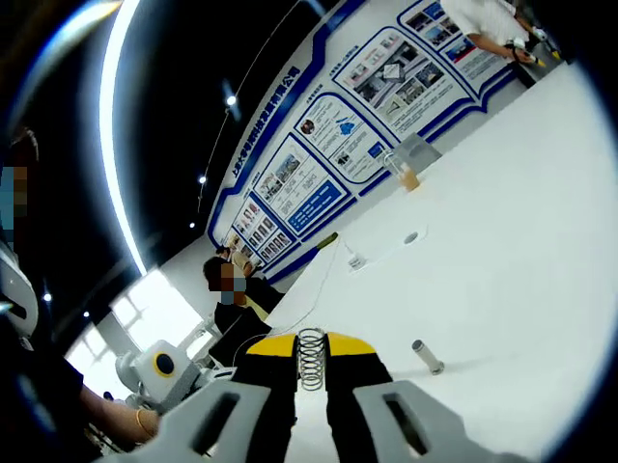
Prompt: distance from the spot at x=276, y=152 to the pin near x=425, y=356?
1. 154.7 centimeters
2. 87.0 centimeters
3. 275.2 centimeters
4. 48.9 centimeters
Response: 3

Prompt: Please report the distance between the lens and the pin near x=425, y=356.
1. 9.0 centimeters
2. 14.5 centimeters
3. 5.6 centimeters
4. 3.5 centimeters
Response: 2

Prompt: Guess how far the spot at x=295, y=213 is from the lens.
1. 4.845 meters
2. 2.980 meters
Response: 2

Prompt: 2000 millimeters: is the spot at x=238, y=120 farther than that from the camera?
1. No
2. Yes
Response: 2

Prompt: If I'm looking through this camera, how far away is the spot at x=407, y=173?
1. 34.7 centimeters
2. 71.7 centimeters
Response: 2

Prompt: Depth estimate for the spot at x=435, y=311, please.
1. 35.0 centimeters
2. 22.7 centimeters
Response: 2

